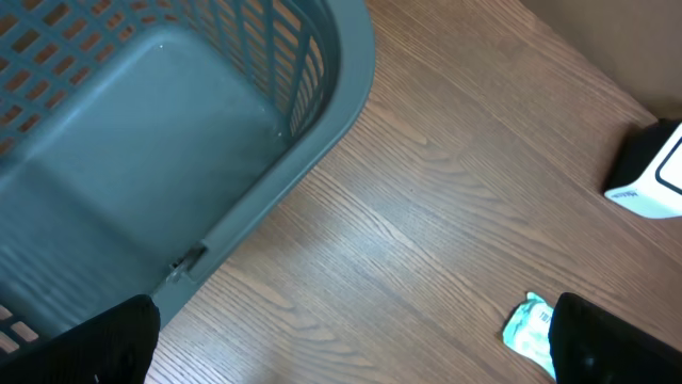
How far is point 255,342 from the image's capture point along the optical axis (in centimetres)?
44.0

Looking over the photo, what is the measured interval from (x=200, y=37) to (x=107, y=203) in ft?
0.78

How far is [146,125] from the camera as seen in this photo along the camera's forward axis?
433mm

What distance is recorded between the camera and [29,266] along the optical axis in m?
0.41

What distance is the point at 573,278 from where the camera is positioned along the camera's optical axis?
49.1 centimetres

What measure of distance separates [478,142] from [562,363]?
436mm

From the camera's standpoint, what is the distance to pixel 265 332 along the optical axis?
442 millimetres

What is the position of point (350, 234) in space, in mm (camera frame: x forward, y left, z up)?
(460, -10, -54)

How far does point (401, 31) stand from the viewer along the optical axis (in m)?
0.48

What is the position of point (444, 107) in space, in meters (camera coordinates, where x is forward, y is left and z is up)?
(0.484, -0.143, 0.121)

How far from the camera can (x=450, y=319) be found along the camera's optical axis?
0.47 m

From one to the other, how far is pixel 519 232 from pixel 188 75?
49.5 cm

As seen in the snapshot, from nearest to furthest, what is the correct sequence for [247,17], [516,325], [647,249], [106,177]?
[247,17], [106,177], [516,325], [647,249]

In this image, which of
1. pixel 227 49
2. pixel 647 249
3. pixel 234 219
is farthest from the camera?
pixel 647 249

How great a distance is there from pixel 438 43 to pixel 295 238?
1.106 feet

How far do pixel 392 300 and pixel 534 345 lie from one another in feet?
0.69

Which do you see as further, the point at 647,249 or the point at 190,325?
the point at 647,249

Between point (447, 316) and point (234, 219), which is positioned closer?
point (234, 219)

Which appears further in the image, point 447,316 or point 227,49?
point 447,316

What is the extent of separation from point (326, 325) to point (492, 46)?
0.46 metres

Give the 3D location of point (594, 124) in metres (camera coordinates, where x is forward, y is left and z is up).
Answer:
(0.509, -0.373, 0.103)

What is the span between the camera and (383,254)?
46.3 cm

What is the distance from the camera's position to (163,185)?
43.2 cm
